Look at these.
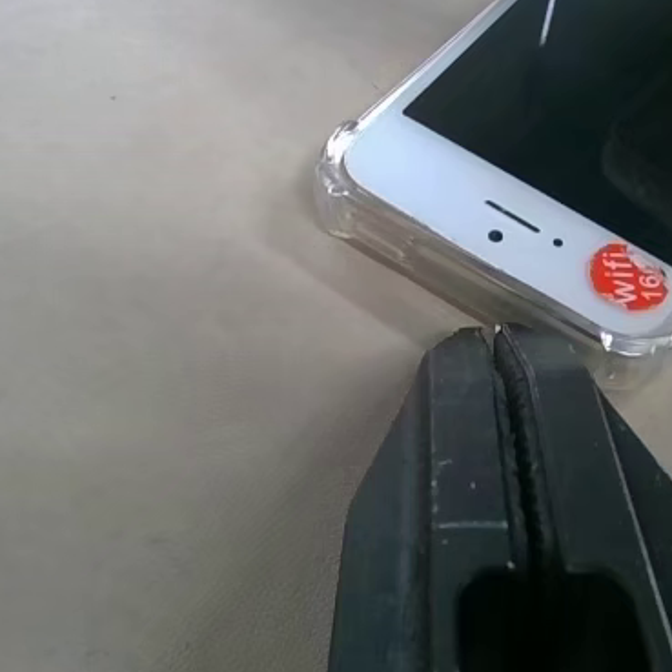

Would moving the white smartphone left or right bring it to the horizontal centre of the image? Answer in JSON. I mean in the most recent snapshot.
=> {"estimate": "left"}
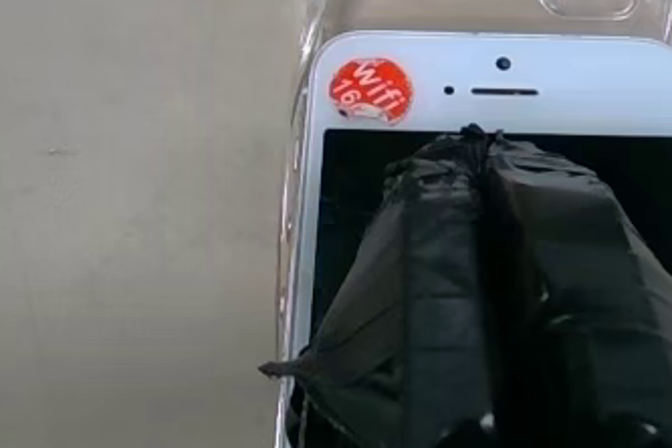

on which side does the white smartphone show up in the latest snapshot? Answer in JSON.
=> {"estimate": "right"}
